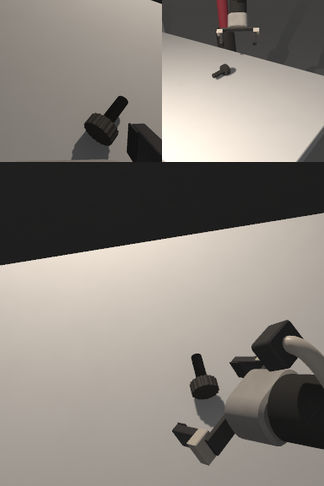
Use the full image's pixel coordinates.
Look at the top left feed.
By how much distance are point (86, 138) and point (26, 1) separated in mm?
328

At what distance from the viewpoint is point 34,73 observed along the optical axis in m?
0.287

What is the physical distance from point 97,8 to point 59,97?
0.798ft

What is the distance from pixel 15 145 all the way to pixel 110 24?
28.7 cm

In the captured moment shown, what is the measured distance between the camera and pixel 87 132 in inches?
9.43

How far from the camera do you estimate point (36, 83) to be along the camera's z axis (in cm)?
27.6

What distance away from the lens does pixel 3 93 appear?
0.850 feet

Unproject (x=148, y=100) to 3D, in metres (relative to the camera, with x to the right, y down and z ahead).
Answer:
(0.098, 0.028, 0.280)

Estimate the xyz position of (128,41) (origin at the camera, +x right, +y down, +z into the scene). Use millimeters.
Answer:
(89, -74, 356)

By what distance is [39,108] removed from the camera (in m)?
0.252

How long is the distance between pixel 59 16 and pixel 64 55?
11.1cm

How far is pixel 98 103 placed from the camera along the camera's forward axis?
0.877 ft

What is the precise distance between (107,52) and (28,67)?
0.460 ft

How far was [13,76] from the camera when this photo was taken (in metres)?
0.279

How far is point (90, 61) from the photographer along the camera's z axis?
1.035 ft

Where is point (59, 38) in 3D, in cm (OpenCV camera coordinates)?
(-4.0, -7.8, 34.1)

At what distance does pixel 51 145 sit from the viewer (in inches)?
8.82
